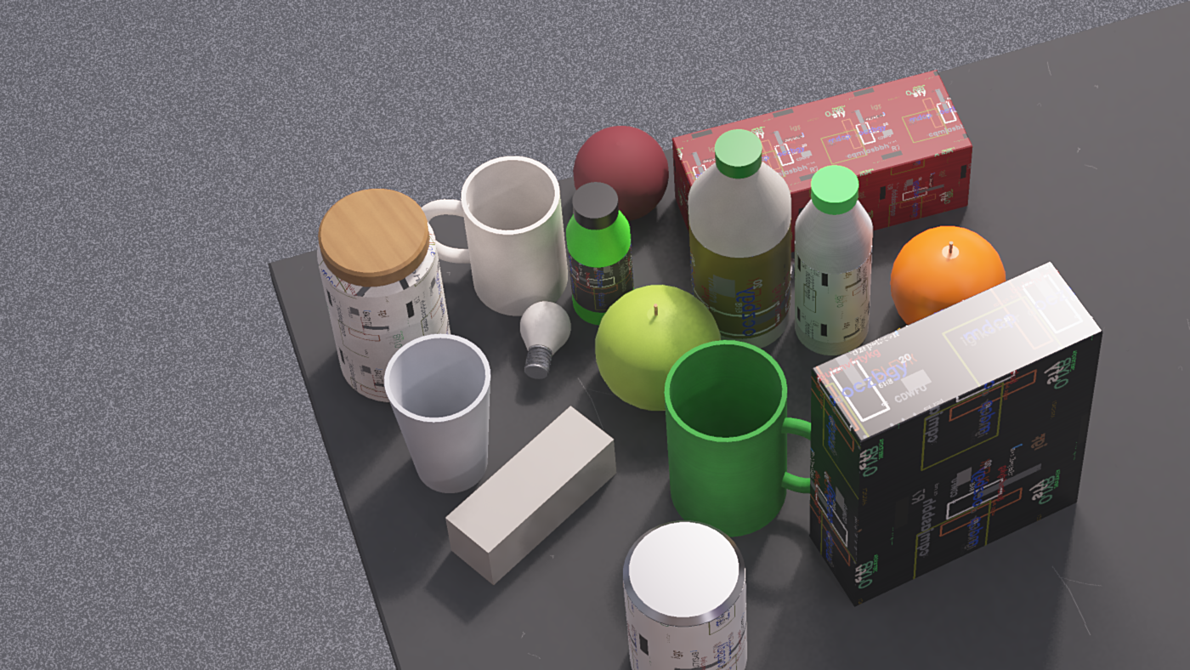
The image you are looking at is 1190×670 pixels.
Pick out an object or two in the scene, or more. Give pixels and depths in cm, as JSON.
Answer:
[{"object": "ball", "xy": [625, 167], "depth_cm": 202.4}, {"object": "cup", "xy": [442, 391], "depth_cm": 194.2}]

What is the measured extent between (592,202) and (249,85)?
57.85 inches

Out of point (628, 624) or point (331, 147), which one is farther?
point (331, 147)

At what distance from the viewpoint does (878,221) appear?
2051 millimetres

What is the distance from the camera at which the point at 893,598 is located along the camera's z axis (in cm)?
189.0

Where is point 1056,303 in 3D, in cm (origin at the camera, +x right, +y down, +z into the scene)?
(27.8, -1.9, 177.8)

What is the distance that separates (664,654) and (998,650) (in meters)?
0.222

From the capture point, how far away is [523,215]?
2043 mm

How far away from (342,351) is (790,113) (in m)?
0.350

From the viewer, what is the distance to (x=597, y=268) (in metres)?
1.971

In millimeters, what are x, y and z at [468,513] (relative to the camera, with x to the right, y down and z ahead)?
(-81, 114, 1896)

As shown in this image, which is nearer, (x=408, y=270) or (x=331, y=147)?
(x=408, y=270)

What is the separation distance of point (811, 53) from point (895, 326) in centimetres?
135.5

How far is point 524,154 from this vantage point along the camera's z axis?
326.9 cm

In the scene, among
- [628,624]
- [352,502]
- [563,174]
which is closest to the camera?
[628,624]

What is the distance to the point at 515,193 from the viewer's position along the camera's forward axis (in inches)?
79.64

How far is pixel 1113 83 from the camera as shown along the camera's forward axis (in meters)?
2.123

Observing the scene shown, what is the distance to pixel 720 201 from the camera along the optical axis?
6.223 ft
